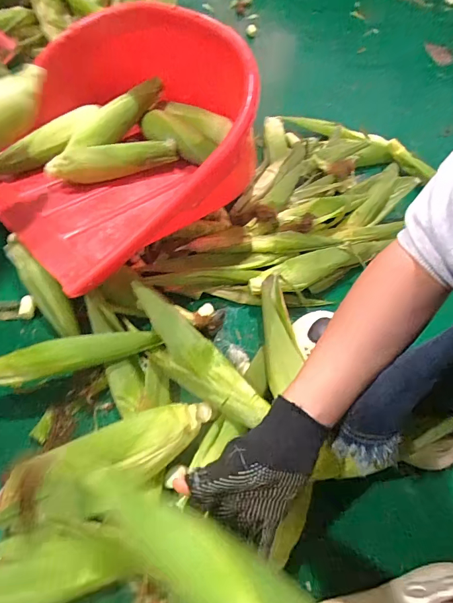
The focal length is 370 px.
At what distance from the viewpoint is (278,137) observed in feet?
2.68

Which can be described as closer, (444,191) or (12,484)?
(444,191)

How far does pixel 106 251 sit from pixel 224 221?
21.9 centimetres

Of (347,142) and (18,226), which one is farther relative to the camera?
(347,142)

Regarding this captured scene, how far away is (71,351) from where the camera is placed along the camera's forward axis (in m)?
0.47

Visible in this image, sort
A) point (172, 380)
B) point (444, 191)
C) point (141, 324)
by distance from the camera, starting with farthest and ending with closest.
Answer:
1. point (141, 324)
2. point (172, 380)
3. point (444, 191)

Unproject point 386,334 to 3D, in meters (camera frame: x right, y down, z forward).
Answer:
(0.138, 0.027, 0.340)

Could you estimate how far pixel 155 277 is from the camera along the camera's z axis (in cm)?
55.8

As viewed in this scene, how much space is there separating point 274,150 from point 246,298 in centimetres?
39.8

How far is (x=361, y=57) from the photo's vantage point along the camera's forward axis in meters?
1.23

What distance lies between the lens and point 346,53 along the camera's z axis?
1.24m

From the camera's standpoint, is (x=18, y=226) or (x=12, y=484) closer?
(x=12, y=484)

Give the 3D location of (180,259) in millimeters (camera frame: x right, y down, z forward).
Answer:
(-79, -73, 625)

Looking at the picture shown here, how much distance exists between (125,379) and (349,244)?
1.412ft

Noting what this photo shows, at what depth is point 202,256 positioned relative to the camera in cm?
62.6

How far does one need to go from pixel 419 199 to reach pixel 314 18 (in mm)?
1185

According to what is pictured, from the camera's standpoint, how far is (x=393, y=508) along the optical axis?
20.99 inches

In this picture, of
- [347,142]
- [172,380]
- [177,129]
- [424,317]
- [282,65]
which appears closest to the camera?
[424,317]

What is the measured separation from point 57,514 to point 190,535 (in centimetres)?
16.3

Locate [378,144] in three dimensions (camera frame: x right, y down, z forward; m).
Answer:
(0.316, -0.331, 0.785)

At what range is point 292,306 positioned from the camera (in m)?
0.64

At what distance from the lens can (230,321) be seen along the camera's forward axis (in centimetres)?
60.0

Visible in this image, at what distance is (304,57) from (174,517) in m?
1.37
